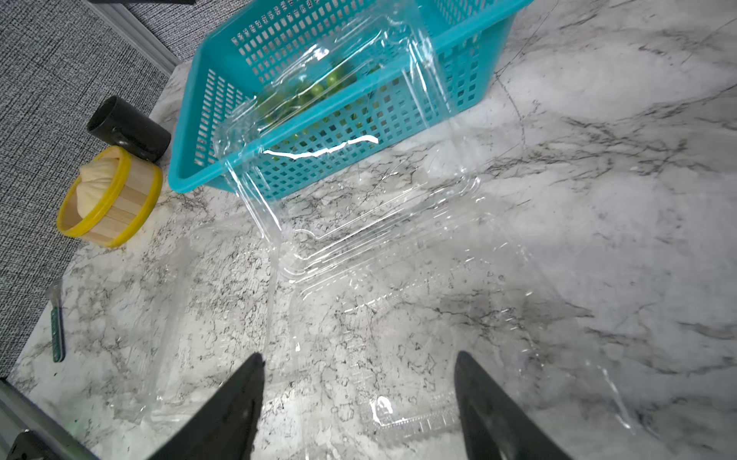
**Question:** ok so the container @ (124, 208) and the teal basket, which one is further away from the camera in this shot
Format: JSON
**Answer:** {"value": "container"}

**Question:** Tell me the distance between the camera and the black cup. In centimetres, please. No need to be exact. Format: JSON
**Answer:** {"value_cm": 46}

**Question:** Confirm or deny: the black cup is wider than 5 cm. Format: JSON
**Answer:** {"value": true}

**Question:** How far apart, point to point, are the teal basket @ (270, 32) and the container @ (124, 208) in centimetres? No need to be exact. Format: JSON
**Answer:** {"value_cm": 36}

